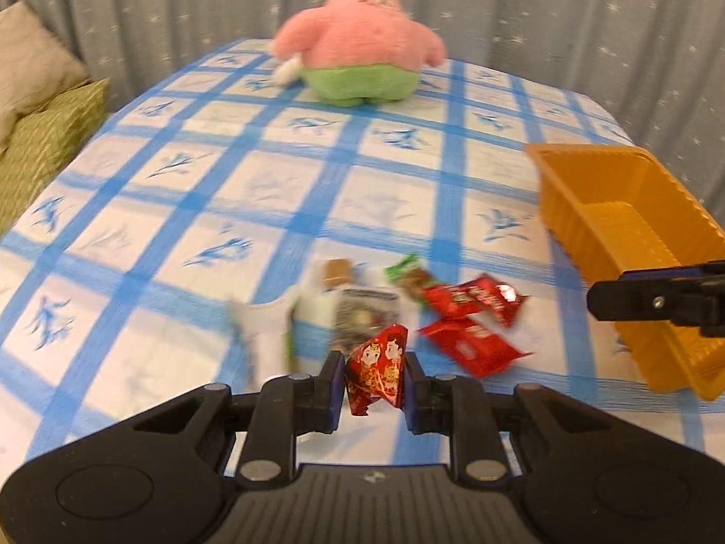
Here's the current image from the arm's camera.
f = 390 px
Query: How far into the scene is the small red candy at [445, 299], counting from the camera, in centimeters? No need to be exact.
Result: around 26 centimeters
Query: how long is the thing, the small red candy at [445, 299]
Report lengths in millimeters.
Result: around 35 millimeters
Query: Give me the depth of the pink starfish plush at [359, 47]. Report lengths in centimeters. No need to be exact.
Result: around 40 centimeters
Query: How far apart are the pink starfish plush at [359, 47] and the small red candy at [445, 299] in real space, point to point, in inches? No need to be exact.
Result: around 13 inches
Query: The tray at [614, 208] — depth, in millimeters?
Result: around 390 millimeters
